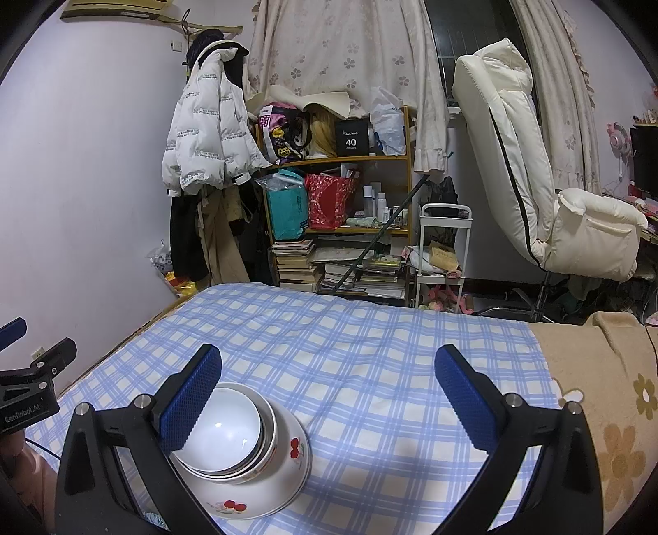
A straight line from the small white trolley at [444, 246] to the white puffer jacket at [209, 136] would be 106 cm long.
The blue checked cloth at [370, 350] lies at roughly 43 cm from the camera.
The distance from the camera to the white puffer jacket at [209, 136] is 82 cm.
The distance between the camera and pixel [477, 147] comes out to 79 cm.
From the cream recliner at [534, 185] to the blue checked cloth at [370, 350] it is 64 cm.
